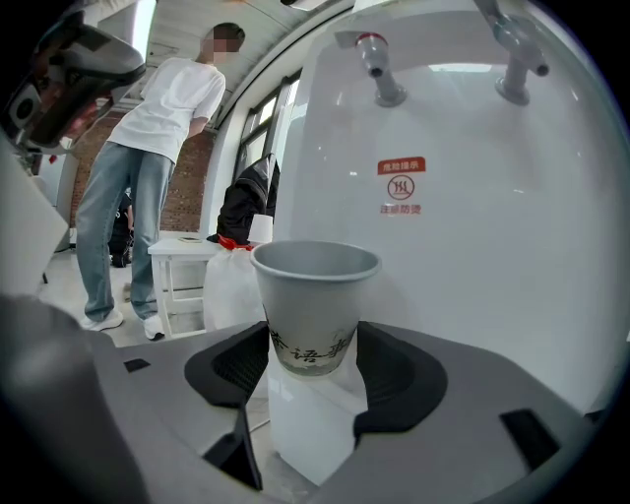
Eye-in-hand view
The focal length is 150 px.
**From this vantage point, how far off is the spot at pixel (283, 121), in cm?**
Maybe 135.5 centimeters.

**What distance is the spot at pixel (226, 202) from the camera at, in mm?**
That's 557 millimeters.

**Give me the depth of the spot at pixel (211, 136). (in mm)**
2387 millimeters.

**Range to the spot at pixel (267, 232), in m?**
0.389 meters.

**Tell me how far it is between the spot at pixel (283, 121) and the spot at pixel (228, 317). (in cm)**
About 192.0 centimeters.

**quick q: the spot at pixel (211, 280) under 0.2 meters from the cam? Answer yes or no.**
No.

